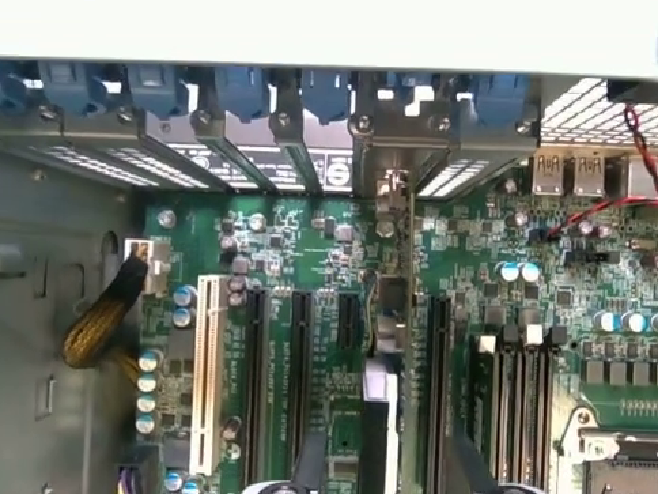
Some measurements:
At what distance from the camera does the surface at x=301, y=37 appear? 9.6 centimeters
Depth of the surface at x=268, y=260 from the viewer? 24.7 centimeters
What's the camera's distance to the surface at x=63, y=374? 20.0 centimeters
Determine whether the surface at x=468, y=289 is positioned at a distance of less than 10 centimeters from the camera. No
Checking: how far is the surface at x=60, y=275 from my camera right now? 19.5 centimeters
